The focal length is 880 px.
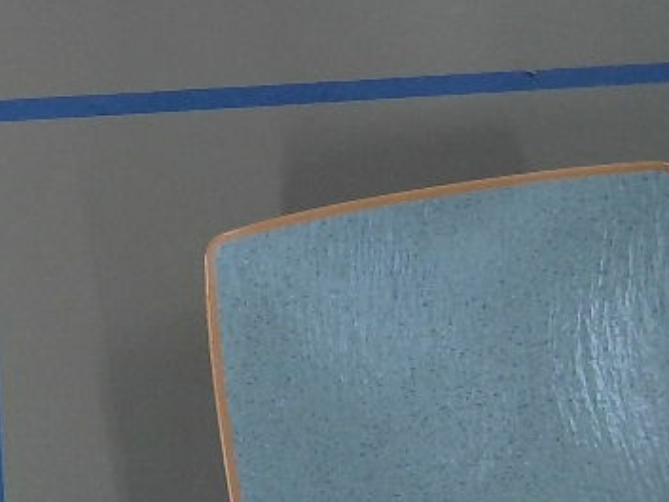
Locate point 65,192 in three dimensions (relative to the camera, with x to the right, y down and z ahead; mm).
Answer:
(-124, -27, 398)

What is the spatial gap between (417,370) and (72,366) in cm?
15.5

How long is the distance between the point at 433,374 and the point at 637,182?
4.70 inches

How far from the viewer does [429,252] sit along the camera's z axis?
37.4cm

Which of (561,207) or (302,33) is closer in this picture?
(561,207)

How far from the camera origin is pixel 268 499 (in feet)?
1.184

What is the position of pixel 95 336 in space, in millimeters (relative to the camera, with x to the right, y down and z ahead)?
(-109, 39, 401)

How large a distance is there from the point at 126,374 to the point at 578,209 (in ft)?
0.702

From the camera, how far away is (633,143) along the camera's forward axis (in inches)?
17.88

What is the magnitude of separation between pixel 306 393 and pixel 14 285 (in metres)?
0.142

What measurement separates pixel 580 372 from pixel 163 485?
0.193 metres

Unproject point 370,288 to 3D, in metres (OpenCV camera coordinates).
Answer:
(0.015, 0.016, 0.372)

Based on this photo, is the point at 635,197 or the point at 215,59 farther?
the point at 215,59

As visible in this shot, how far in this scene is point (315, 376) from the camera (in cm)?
37.2

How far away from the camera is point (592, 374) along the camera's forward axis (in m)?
0.396

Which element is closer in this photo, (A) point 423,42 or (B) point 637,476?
(B) point 637,476

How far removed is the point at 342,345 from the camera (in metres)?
0.375

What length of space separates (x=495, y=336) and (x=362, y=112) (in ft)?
0.401

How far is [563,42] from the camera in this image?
17.59 inches

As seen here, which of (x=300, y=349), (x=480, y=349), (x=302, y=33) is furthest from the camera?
(x=302, y=33)

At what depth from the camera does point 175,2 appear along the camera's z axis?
40.7 centimetres

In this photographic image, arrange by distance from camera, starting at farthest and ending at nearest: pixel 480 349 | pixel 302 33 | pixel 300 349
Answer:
1. pixel 302 33
2. pixel 480 349
3. pixel 300 349

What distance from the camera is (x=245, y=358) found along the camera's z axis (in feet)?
1.165
